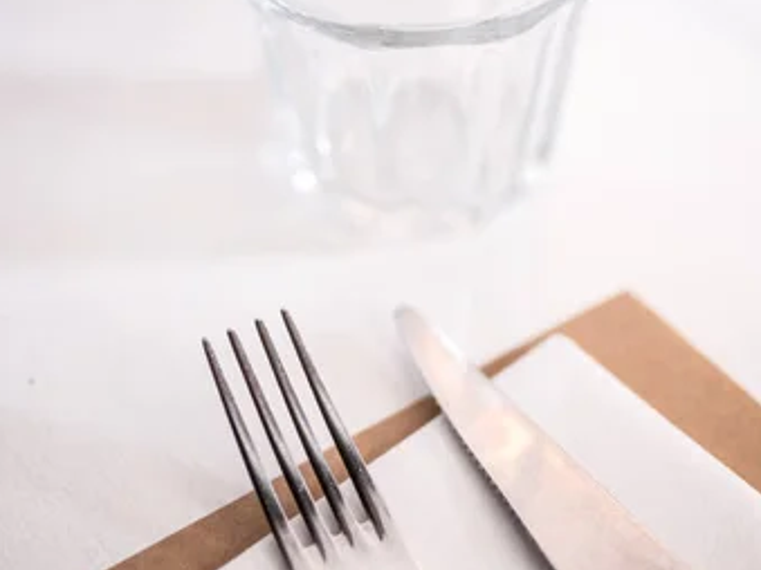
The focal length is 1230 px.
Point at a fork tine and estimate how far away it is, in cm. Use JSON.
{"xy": [340, 434], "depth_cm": 21.0}
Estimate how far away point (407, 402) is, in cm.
23.1
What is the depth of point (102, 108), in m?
0.289
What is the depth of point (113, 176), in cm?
27.5
